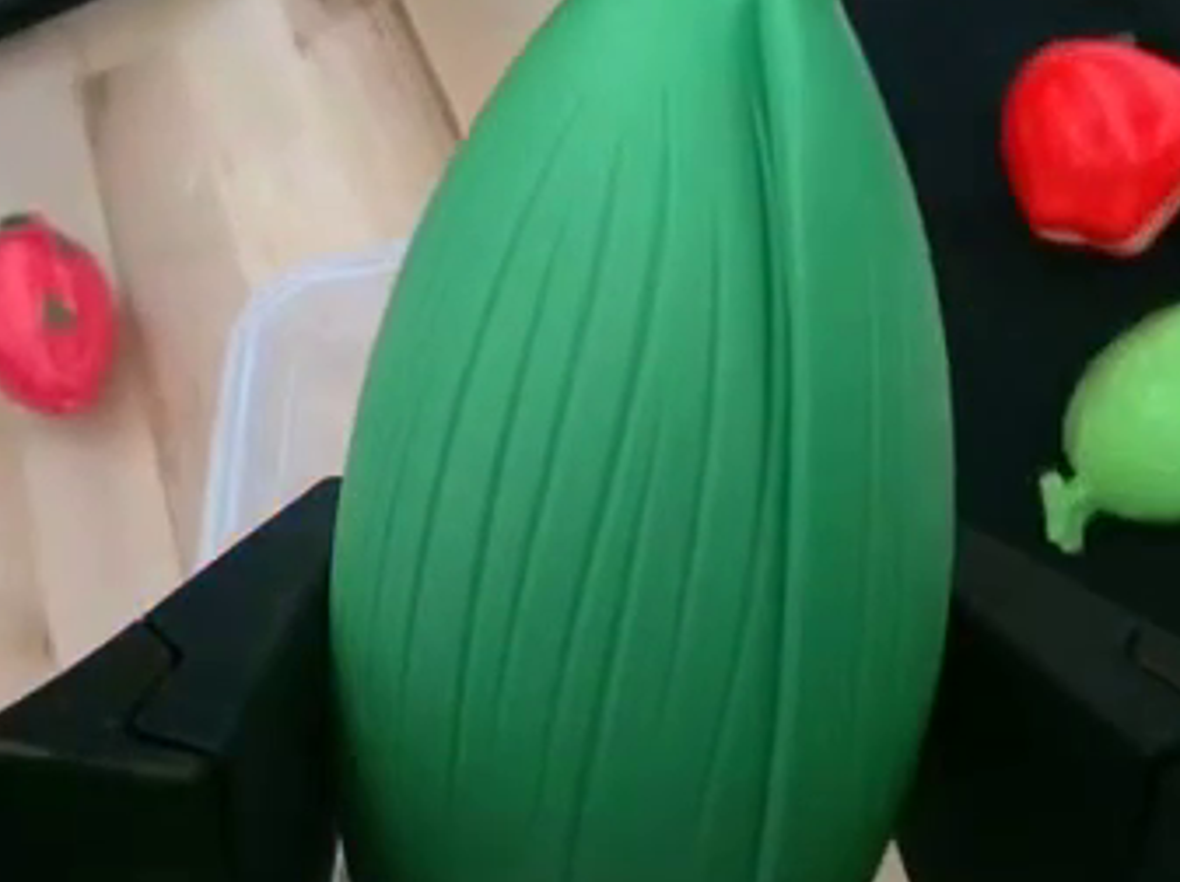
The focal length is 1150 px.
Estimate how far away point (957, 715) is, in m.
0.08
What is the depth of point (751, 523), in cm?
6.9
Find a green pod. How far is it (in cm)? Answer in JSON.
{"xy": [646, 565], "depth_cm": 7.0}
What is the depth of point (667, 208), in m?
0.07
